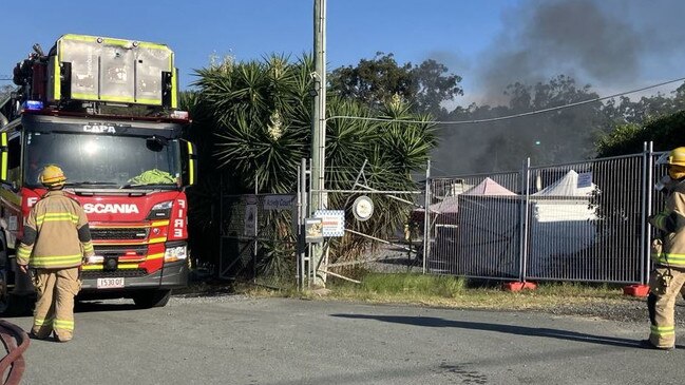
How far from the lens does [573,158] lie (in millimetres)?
52469

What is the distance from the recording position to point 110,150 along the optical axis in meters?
10.4

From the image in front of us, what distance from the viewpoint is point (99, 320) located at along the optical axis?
9.82 meters

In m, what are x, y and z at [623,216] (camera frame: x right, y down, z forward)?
(4.30, 0.37, 11.32)

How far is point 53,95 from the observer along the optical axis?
10.1 meters

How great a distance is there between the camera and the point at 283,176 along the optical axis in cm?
1493

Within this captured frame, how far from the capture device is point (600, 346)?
739 cm

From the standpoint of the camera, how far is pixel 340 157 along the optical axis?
15227 mm

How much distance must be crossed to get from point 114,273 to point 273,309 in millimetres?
2336

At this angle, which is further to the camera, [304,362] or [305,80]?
[305,80]

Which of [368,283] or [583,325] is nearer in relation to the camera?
[583,325]

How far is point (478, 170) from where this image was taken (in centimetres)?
4856

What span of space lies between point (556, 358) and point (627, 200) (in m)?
5.28

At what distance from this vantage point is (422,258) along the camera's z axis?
1506 centimetres

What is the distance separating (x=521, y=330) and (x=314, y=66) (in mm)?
7268

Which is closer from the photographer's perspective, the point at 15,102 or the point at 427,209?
the point at 15,102

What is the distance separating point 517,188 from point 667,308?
628 cm

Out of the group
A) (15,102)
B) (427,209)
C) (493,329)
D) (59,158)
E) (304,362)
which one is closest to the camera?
(304,362)

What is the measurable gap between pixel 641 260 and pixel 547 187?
269 centimetres

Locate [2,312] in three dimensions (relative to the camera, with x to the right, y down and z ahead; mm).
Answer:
(-4928, 1745, 10719)

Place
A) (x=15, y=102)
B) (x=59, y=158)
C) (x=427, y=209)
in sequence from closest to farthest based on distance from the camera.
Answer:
(x=59, y=158) → (x=15, y=102) → (x=427, y=209)

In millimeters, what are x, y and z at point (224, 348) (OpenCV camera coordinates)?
(-1214, 1604, 7590)

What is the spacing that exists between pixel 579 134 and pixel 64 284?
49612 millimetres
